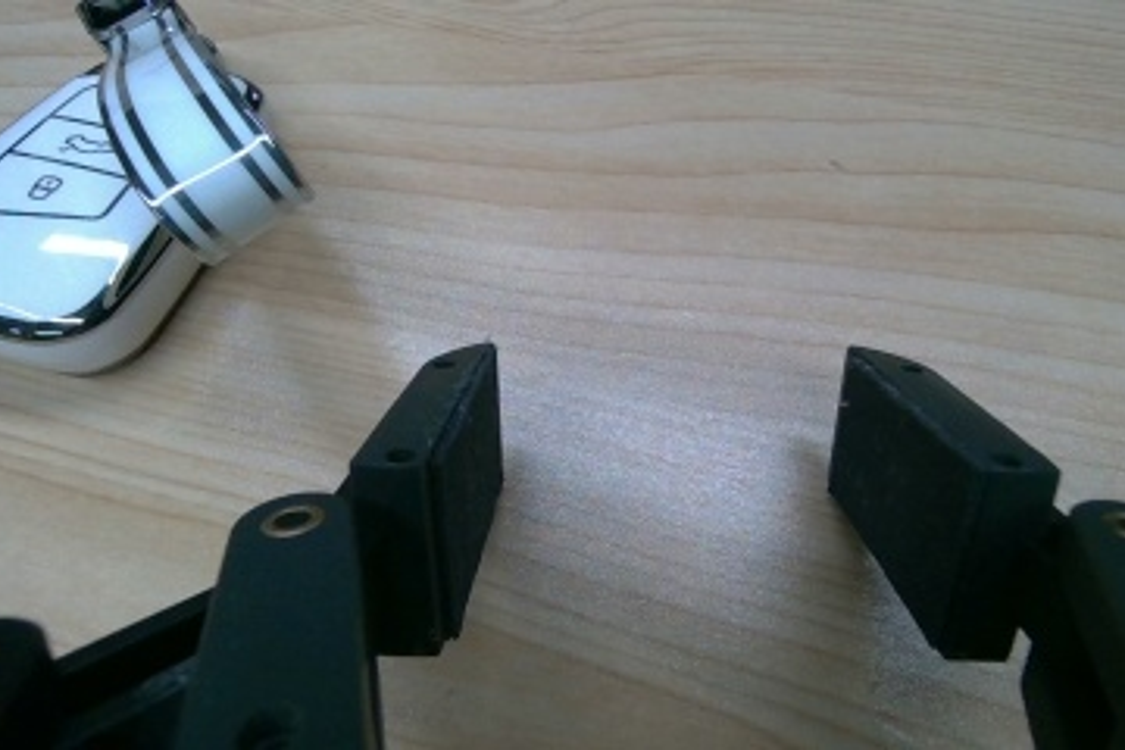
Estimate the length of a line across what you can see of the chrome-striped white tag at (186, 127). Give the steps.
Actual size ≈ 1.7 cm
Edges: (126, 171), (236, 93)
Apparent size = √((236 - 126)² + (171 - 93)²) = 135 px
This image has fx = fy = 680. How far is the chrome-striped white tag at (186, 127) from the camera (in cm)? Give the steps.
Depth = focal length · actual size / apparent size = 680 · 1.7 / 135 = 8.6 cm
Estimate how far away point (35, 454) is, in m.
0.11
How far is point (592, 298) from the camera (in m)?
0.13
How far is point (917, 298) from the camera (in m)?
0.13
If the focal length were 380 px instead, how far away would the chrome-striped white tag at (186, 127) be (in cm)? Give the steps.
Depth = focal length · actual size / apparent size = 380 · 1.7 / 135 = 4.8 cm
